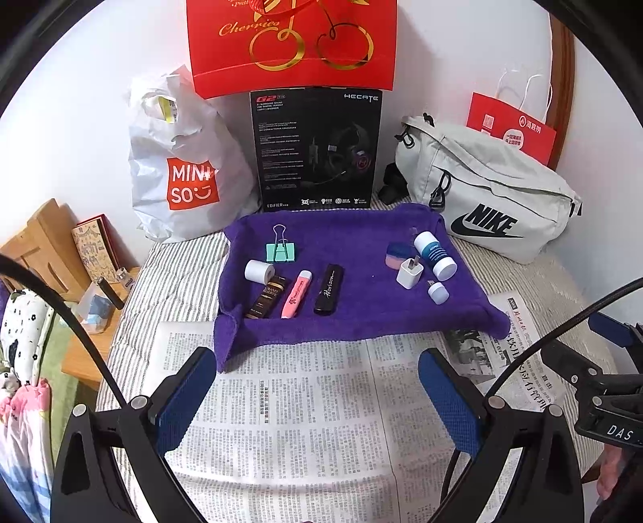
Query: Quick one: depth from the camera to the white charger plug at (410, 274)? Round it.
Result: Somewhere near 31 cm.
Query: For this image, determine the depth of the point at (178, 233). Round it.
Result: Approximately 39 cm.
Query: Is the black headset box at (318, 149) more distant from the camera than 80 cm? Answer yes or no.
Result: no
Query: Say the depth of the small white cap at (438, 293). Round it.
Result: Maybe 29 cm.
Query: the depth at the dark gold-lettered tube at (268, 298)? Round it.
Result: Somewhere near 30 cm.
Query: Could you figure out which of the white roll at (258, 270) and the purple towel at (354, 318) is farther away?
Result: The white roll is farther.
